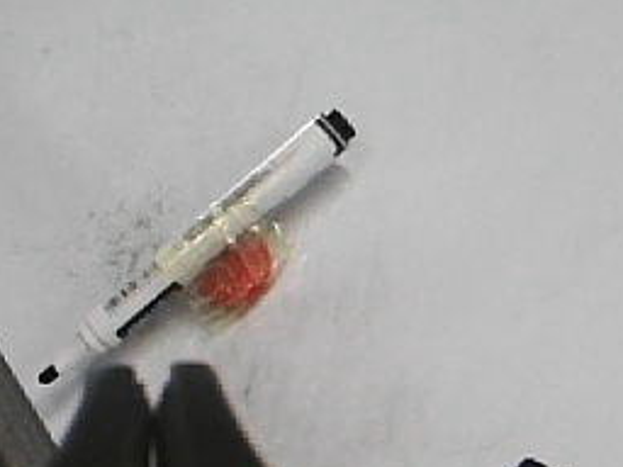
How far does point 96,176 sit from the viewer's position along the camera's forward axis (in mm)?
475

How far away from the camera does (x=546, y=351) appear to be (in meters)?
0.359

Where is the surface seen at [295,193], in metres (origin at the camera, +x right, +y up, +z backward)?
(-0.006, 0.014, -0.428)

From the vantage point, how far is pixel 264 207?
1.410ft

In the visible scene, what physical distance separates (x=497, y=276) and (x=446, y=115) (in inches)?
2.67

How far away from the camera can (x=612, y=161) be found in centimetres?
38.3

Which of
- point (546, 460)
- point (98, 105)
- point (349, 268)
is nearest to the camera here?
point (546, 460)

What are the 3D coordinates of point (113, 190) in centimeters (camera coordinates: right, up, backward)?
(-7.8, 1.6, -46.6)

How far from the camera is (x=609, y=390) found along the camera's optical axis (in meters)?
0.345

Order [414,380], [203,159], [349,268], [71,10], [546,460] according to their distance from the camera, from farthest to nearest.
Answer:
[71,10] > [203,159] > [349,268] > [414,380] > [546,460]

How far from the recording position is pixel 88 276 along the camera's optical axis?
1.462 feet

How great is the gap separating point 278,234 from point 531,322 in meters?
0.097

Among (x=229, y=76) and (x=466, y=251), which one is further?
(x=229, y=76)

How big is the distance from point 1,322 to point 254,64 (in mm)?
142

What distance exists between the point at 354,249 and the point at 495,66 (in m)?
0.082

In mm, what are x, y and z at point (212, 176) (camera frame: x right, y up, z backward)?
(-37, 21, -449)

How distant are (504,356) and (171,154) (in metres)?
0.163

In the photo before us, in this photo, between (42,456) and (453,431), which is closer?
(453,431)

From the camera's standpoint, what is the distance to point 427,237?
39.6cm

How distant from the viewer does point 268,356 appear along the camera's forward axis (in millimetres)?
396

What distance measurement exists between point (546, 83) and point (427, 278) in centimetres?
7.9

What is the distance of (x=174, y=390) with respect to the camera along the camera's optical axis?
0.358 feet
